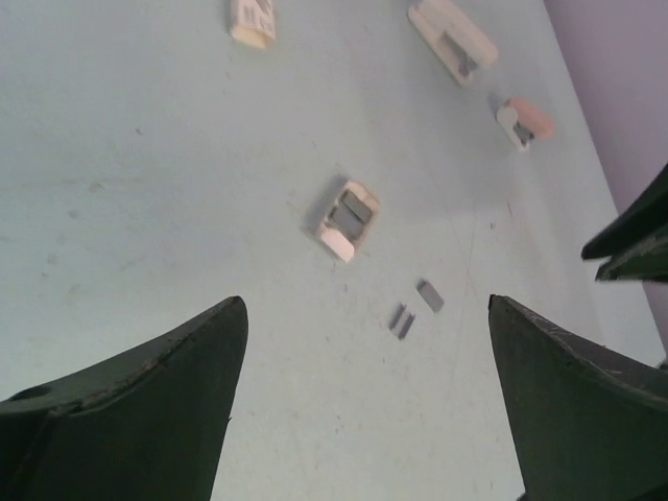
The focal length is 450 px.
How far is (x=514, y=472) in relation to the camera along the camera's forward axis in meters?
0.394

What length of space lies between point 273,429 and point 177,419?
197mm

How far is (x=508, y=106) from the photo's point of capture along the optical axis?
525 mm

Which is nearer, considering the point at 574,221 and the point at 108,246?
the point at 108,246

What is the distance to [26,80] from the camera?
0.257 m

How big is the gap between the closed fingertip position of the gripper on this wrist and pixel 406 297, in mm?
232

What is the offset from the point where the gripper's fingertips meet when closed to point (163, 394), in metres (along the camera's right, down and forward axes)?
(-0.045, 0.011, -0.056)

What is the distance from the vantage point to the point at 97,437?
72 millimetres

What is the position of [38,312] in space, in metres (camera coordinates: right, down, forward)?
(-0.145, 0.031, 0.232)

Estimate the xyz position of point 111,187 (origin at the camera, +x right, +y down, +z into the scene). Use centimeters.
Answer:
(-12.6, -3.6, 26.6)

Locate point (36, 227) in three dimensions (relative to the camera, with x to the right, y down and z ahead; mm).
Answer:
(-151, -12, 241)

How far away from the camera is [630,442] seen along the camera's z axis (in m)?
0.064

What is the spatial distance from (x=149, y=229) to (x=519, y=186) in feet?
1.408

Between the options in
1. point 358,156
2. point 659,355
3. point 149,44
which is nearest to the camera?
point 149,44

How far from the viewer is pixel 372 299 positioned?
1.160 feet

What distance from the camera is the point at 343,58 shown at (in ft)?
1.344

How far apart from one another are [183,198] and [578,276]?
498mm

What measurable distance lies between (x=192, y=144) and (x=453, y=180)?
0.267 metres

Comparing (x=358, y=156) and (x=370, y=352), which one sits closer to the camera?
(x=370, y=352)

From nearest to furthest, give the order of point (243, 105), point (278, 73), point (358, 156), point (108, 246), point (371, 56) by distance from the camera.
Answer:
point (108, 246)
point (243, 105)
point (278, 73)
point (358, 156)
point (371, 56)

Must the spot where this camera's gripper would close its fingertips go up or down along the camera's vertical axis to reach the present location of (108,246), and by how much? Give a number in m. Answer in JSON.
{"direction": "up", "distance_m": 0.020}

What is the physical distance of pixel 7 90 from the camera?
250 millimetres

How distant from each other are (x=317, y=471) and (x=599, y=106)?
75.8 centimetres

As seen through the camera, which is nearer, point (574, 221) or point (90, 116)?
point (90, 116)

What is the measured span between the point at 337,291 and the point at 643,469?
0.912 feet

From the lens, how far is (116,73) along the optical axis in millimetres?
286

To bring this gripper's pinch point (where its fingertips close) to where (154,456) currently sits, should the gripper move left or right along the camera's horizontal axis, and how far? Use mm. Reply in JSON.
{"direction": "left", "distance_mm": 46}
